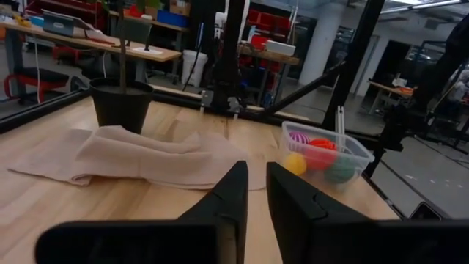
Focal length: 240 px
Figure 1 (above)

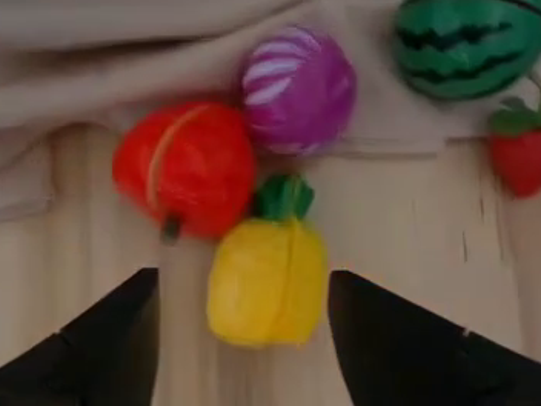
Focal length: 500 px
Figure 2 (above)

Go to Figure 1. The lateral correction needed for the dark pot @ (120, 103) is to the left.
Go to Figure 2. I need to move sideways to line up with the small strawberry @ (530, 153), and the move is 0.127 metres to the right.
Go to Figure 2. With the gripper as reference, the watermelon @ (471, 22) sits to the right.
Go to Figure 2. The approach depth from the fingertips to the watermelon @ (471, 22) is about 0.102 metres.
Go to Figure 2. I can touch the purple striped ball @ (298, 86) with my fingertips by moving 0.027 metres to the right, 0.035 metres up and 0.102 metres forward.
